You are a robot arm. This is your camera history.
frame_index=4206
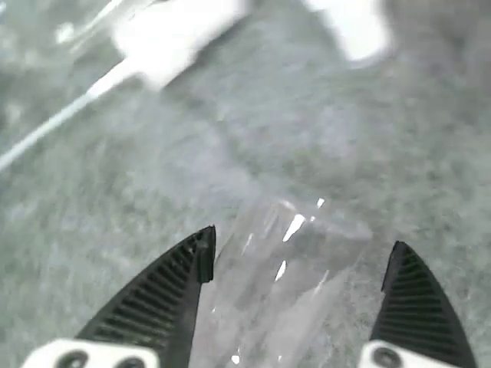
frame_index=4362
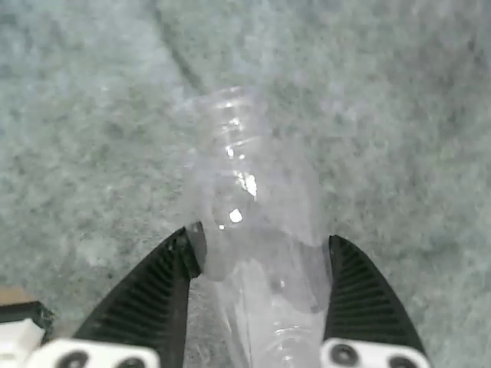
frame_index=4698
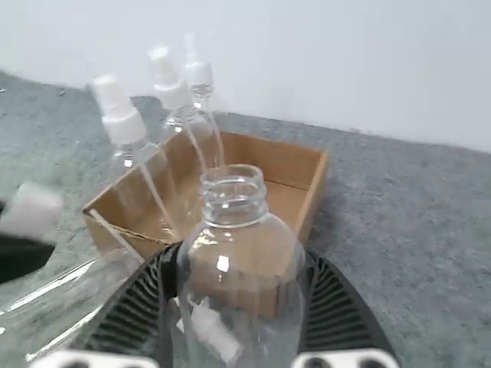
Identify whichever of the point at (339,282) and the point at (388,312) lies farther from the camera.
The point at (388,312).
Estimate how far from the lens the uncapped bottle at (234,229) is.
0.107 meters.
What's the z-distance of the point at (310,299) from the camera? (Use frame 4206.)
0.147 meters.
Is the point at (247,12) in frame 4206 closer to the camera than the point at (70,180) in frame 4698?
Yes.
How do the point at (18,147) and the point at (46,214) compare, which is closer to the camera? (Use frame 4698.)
The point at (46,214).
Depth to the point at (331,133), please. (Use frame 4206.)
0.139 meters.
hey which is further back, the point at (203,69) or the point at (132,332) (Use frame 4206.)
The point at (203,69).
